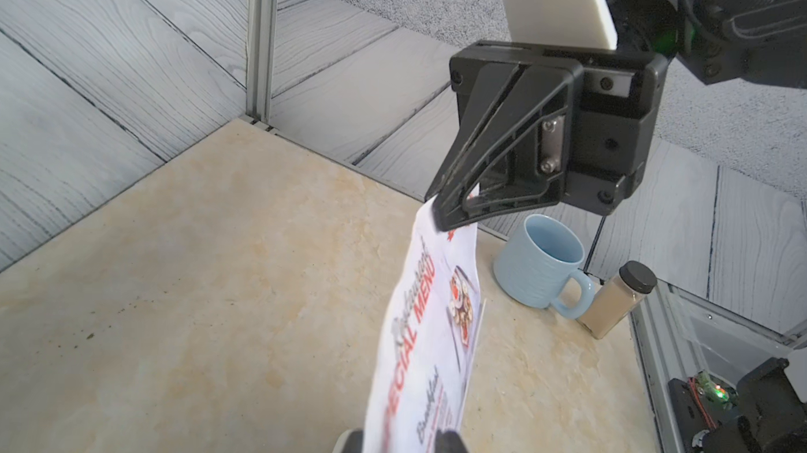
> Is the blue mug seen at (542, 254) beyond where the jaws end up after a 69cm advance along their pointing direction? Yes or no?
no
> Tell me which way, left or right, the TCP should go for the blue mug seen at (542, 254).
right
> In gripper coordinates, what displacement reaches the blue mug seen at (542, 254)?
19.1cm to the right / 16.5cm down / 35.7cm forward
